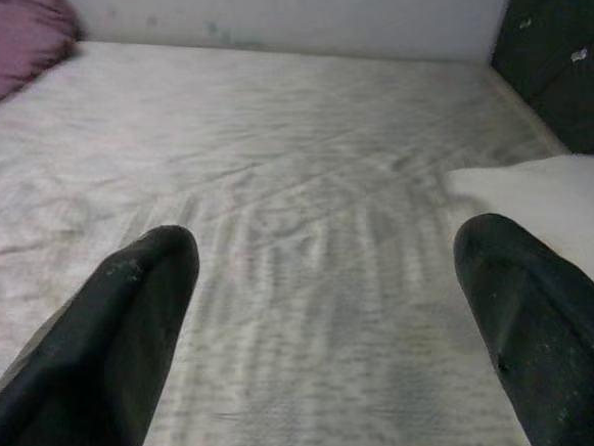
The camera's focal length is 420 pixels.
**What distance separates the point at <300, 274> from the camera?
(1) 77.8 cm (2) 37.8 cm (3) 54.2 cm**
(3) 54.2 cm

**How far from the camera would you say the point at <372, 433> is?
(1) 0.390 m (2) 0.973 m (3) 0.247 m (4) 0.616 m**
(1) 0.390 m

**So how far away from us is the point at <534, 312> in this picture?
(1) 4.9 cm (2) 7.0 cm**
(2) 7.0 cm

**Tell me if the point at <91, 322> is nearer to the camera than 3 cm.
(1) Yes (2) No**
(2) No

